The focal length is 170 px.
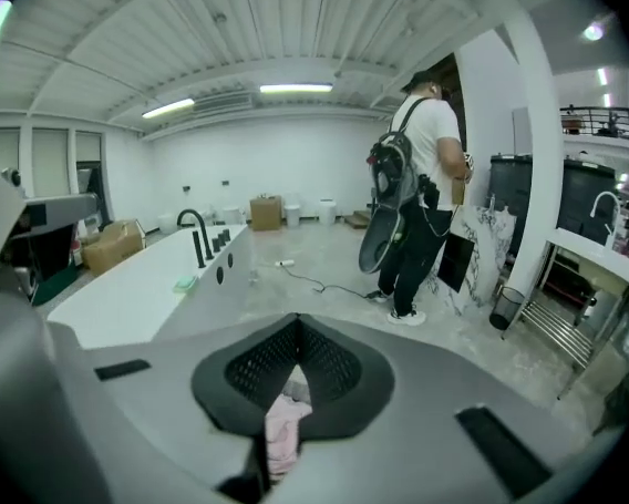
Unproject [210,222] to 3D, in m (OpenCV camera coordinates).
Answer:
(-2.416, -0.668, 3.427)

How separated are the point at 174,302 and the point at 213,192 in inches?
154.47

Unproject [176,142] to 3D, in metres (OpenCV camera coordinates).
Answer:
(-3.391, -2.657, 2.798)

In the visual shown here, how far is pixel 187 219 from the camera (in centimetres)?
360.9

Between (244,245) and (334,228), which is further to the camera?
(334,228)

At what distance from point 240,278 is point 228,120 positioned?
150.61 inches

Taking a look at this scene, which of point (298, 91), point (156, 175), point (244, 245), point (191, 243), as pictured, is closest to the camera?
point (191, 243)

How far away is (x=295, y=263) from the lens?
204.5 centimetres

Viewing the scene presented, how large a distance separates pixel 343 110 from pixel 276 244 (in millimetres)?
3129

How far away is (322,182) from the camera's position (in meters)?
3.734

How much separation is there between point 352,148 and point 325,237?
237.2 cm

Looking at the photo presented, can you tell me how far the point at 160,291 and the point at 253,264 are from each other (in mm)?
1194

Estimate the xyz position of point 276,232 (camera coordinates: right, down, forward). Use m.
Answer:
(-0.758, -0.392, 3.225)

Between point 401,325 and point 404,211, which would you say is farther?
point 401,325

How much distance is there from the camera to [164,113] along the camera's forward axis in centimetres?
203.4

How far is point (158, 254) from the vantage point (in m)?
0.896

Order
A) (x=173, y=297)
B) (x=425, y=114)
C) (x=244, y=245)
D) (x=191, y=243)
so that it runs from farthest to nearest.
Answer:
1. (x=244, y=245)
2. (x=191, y=243)
3. (x=425, y=114)
4. (x=173, y=297)

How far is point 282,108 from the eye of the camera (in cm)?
265.3

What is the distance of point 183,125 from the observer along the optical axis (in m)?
2.417

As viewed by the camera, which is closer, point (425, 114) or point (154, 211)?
point (425, 114)

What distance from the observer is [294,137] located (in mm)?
3240

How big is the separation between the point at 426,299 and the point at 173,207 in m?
5.410

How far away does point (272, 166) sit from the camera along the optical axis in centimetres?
344.9
